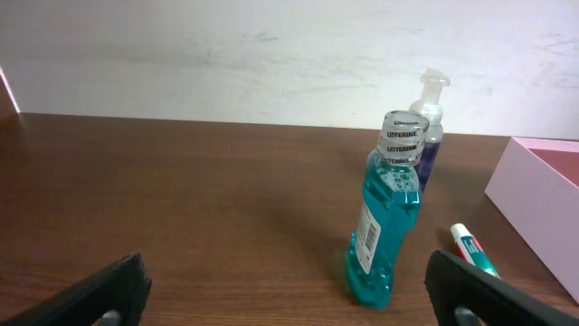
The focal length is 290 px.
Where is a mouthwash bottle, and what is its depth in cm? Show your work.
Location: (393, 197)
Endpoints: (363, 204), (416, 215)
Size in the image = √((416 - 363)² + (215 - 204)²) = 54 px
True size ≈ 4.0 cm
Depth = focal length × true size / size in the image = 290 × 4.0 / 54 = 21.5 cm
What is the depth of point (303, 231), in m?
0.351
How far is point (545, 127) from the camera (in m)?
0.628
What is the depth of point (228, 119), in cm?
62.8
